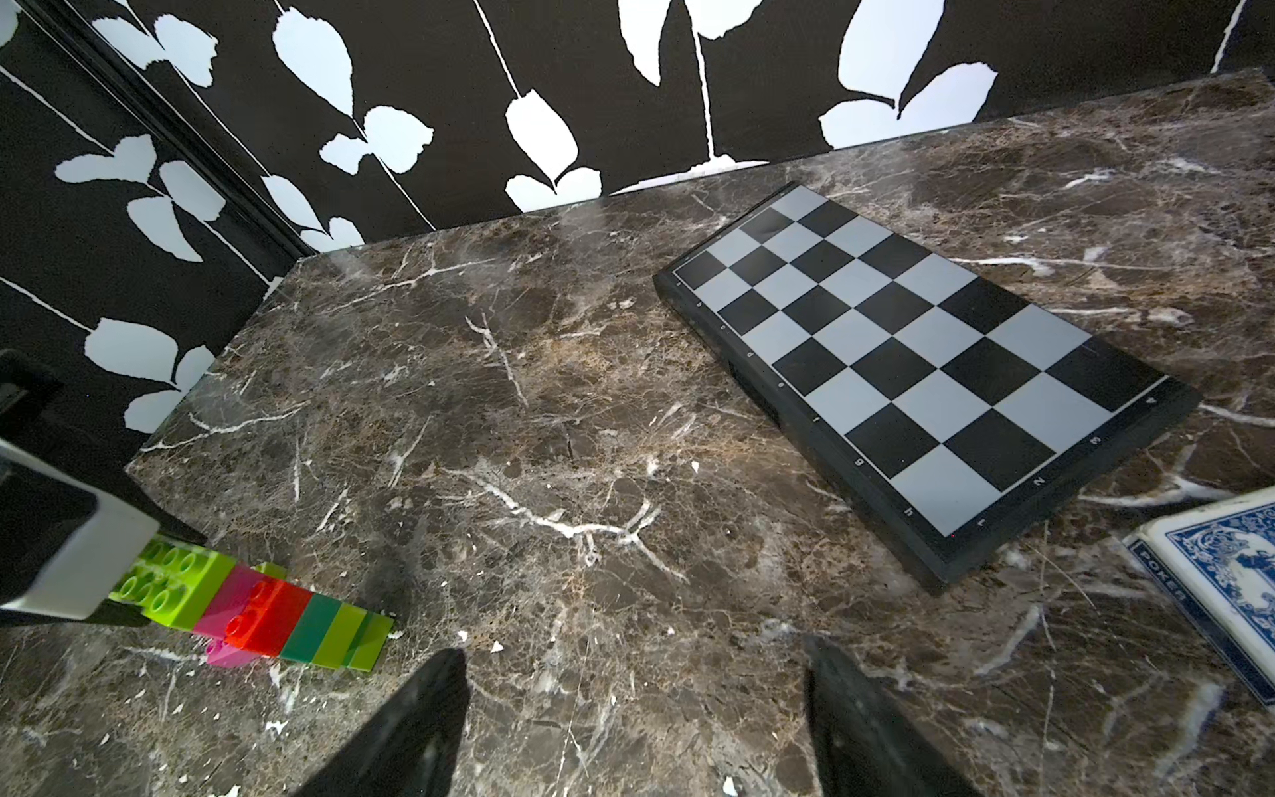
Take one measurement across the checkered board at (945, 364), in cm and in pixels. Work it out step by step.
Actual span ~ 27.9 cm
Opposite edges: (781, 189), (1069, 496)
Span in the image = sqrt((1069 - 781)**2 + (496 - 189)**2) = 421 px
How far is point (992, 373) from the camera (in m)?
0.238
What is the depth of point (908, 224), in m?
0.352
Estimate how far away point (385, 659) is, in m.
0.299
